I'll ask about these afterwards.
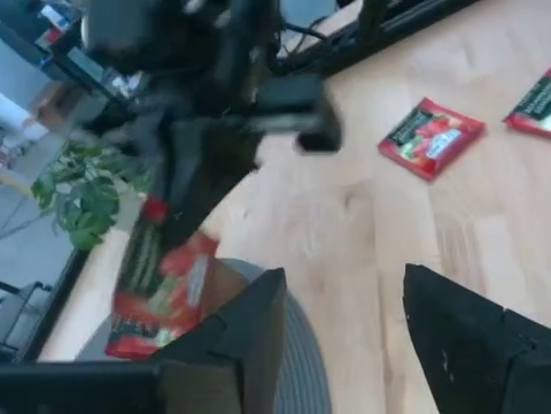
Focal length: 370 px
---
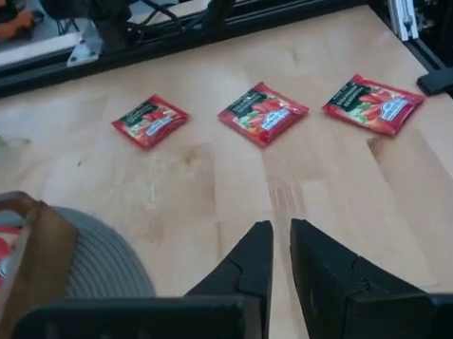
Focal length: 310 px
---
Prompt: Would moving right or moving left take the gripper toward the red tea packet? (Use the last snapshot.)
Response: right

